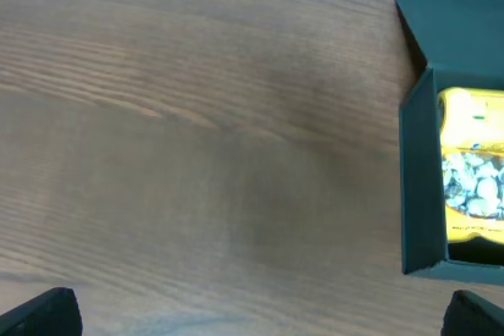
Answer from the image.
* **TCP lateral offset to the box seen at (491,38):** right: 24.8 centimeters
* **fingers to the box seen at (491,38) forward along the gripper's axis:** 37.2 centimeters
